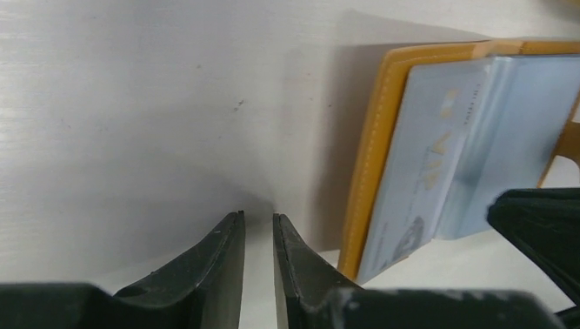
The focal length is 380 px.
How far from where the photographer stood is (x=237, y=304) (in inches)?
5.12

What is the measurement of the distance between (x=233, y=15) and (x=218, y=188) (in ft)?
0.199

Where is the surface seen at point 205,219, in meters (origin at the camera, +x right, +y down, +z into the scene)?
(-0.033, 0.021, 0.144)

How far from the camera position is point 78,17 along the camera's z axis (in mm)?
100

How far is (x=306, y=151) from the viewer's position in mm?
152

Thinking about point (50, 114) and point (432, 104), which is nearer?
point (50, 114)

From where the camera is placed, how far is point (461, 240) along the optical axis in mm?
231

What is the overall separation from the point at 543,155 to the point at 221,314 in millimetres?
197

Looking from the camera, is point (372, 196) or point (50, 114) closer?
point (50, 114)

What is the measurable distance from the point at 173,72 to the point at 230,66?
0.019 m

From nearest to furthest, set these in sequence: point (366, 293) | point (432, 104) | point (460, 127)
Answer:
point (366, 293), point (432, 104), point (460, 127)

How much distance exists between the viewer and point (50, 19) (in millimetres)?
97

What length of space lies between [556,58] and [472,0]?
0.176ft

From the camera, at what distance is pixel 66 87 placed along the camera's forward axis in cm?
10.5

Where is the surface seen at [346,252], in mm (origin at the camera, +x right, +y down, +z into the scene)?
(22, 34, 146)

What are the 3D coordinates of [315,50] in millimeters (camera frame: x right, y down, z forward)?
(9, -40, 135)

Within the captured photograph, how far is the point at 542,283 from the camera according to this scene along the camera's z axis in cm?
31.1

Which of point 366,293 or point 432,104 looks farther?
point 432,104

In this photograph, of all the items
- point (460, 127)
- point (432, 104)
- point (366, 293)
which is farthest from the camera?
point (460, 127)

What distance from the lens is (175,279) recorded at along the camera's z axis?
0.258ft

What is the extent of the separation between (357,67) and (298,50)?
0.086ft

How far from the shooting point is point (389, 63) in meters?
0.122
